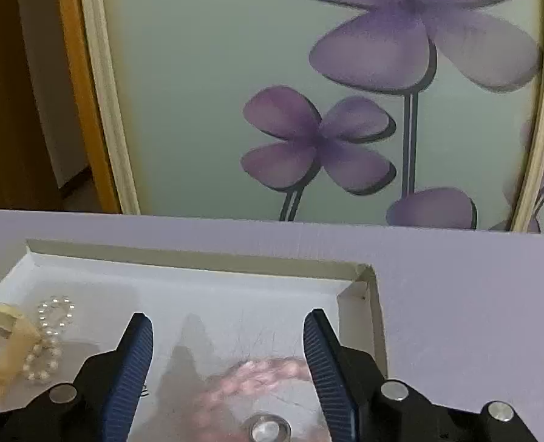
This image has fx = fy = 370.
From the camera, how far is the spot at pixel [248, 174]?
Along the camera's viewing axis, the spot at pixel [248, 174] is 69.1 cm out.
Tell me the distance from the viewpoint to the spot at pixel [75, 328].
Looking through the camera, the spot at pixel [75, 328] is about 22.9 cm away.
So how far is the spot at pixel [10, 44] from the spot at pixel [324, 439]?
Measured in 3D, the distance from the spot at pixel [10, 44] to the spot at pixel [324, 439] is 189.5 cm.
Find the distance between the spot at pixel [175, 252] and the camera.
The spot at pixel [175, 252] has a depth from the camera of 26.7 cm.
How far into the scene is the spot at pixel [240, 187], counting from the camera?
As far as I can tell, the spot at pixel [240, 187] is 70.9 cm from the camera.
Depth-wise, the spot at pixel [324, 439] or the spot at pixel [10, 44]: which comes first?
Comparing how far the spot at pixel [324, 439] and the spot at pixel [10, 44] are from the camera, the nearer is the spot at pixel [324, 439].
